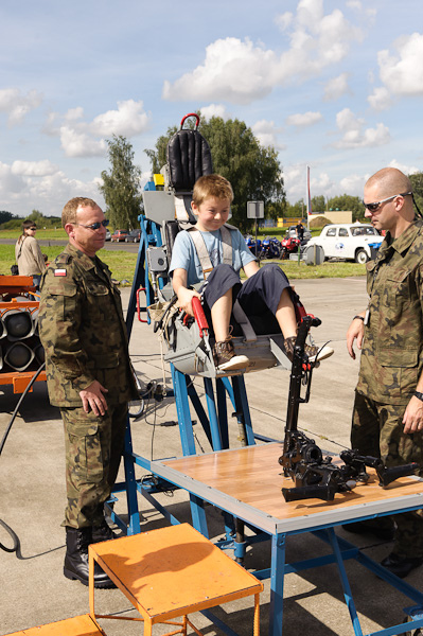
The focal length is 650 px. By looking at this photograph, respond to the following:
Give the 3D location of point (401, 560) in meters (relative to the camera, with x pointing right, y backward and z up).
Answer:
(1.06, -3.66, -1.36)

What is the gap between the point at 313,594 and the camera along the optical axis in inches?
139

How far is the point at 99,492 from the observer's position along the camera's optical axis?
11.9ft

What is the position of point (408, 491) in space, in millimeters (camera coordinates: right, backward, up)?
(866, -2869, -761)

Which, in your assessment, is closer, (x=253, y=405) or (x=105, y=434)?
(x=105, y=434)

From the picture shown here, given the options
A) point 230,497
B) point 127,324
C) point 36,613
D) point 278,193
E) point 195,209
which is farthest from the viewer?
point 278,193

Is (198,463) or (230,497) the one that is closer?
(230,497)

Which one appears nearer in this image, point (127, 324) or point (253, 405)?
point (127, 324)

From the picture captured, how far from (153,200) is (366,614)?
3.64 metres

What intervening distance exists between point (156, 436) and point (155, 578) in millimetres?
3815

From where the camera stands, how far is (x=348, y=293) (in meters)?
18.5

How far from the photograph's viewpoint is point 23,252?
1169 centimetres

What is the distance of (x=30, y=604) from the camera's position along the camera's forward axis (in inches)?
134

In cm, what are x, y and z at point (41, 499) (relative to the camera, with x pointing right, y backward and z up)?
(-124, -477, -133)

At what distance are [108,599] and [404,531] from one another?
5.42 ft

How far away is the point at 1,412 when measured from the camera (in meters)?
7.06

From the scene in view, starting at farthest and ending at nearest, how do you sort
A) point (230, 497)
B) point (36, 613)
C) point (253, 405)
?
point (253, 405)
point (36, 613)
point (230, 497)

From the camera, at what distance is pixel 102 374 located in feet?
12.2

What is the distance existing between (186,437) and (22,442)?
105 inches

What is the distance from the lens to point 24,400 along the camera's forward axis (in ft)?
25.0

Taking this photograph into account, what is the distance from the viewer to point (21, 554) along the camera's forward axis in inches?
156

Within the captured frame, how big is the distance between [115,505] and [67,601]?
1409mm

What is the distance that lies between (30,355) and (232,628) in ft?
13.4
